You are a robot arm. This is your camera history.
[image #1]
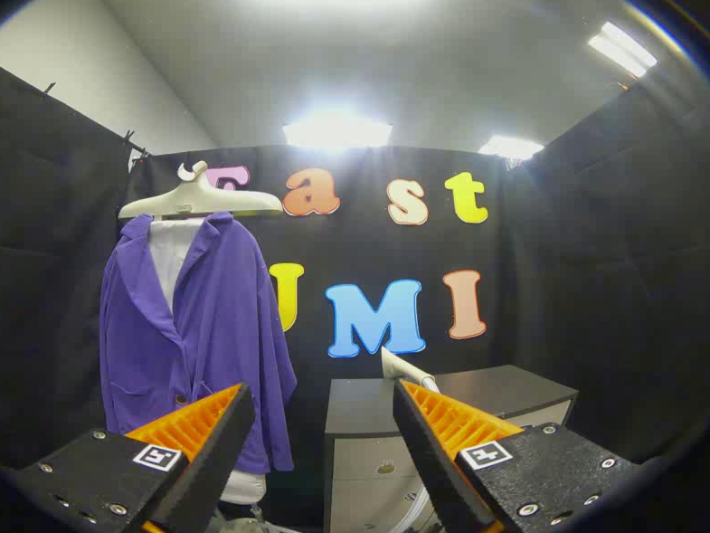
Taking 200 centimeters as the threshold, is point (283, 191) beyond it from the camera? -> no
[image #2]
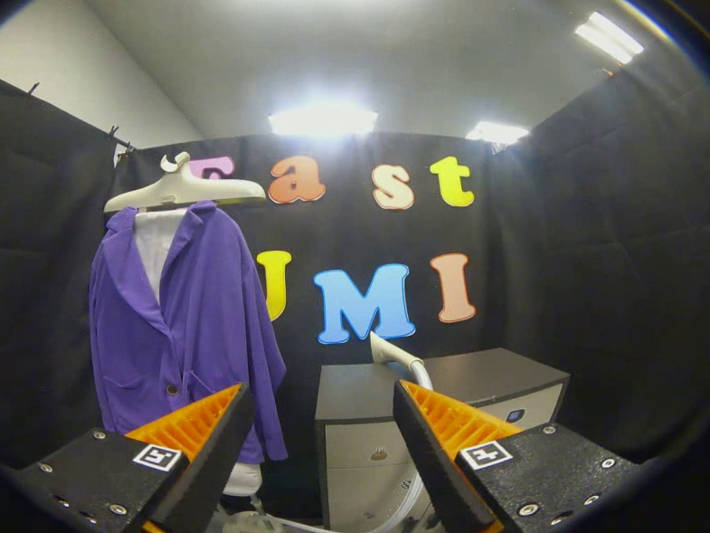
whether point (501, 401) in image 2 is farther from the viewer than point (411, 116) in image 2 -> no
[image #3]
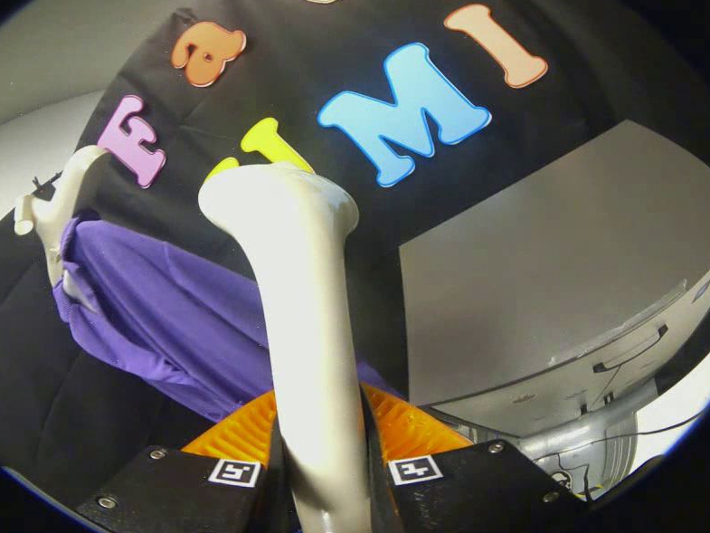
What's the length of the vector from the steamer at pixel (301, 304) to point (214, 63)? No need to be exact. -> 86 centimeters
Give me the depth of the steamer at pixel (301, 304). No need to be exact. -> 11 centimeters
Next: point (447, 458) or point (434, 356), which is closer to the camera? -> point (447, 458)
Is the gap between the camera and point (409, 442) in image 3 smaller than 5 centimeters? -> no
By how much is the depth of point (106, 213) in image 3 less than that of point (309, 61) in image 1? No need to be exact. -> 110 centimeters
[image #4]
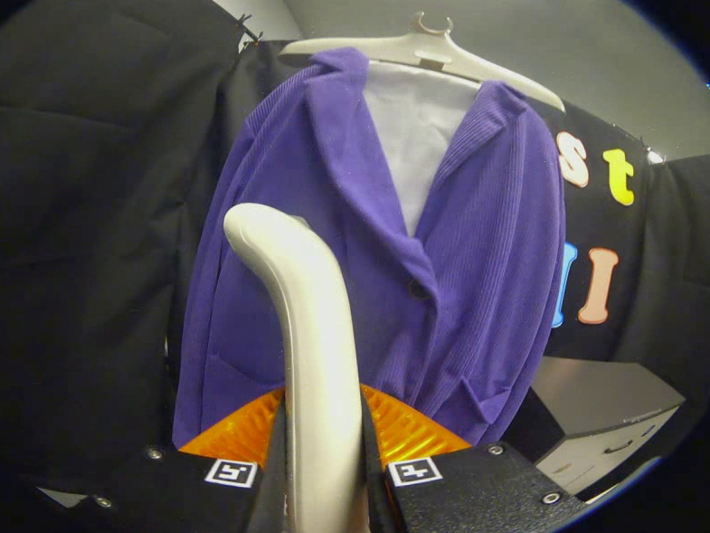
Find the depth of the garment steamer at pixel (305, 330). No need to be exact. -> 11 centimeters
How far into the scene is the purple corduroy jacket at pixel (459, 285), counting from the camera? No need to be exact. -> 24 centimeters
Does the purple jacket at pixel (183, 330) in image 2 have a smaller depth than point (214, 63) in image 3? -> yes
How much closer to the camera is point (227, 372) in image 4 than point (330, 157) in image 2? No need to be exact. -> 91 centimeters
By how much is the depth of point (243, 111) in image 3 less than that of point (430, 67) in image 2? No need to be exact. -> 139 centimeters
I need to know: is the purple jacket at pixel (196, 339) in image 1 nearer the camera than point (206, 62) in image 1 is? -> yes
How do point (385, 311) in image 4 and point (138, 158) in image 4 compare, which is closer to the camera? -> point (385, 311) in image 4
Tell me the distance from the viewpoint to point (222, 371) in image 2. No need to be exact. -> 44 centimeters
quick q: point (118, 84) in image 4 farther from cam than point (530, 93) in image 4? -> yes
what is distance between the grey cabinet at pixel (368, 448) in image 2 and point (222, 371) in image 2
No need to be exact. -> 30 centimeters
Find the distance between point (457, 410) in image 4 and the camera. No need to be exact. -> 23 centimeters
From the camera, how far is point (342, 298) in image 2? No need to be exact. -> 107 centimeters
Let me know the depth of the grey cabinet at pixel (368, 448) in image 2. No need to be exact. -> 43 centimeters
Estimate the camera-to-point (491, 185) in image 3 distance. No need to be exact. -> 71 centimeters
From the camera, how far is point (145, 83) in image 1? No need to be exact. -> 150 centimeters
